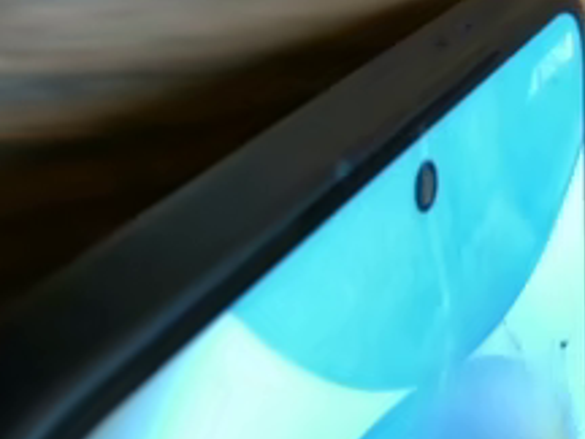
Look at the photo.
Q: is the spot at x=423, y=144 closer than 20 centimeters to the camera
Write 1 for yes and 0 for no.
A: 1
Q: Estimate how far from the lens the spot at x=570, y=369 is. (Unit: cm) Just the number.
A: 9.1
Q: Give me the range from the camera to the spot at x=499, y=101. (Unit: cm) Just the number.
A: 7.1
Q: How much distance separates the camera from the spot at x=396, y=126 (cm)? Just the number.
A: 6.4
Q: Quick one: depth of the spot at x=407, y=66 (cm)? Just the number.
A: 7.3
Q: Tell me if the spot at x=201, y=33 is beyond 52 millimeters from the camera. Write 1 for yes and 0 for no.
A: 1
